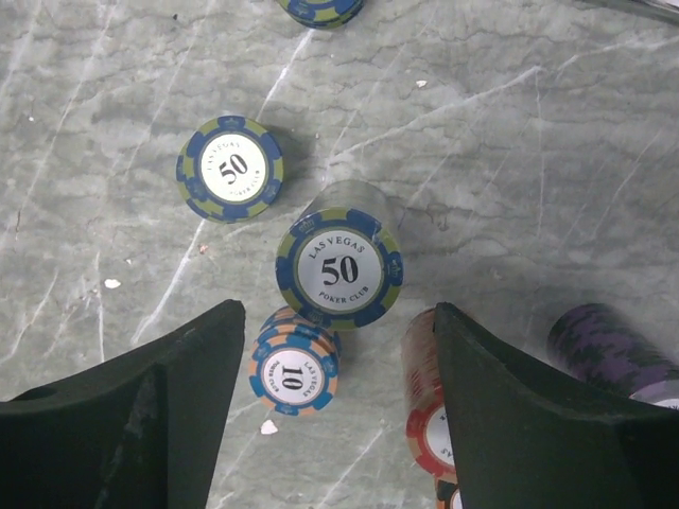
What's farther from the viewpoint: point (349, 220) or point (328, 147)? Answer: point (328, 147)
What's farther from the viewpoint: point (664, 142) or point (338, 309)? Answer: point (664, 142)
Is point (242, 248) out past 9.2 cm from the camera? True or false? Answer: True
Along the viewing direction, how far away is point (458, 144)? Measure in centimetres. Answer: 19.1
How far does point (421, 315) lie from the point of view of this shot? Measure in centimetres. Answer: 21.0
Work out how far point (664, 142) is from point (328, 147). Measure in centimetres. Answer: 13.8
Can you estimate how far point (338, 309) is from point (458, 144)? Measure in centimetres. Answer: 9.3
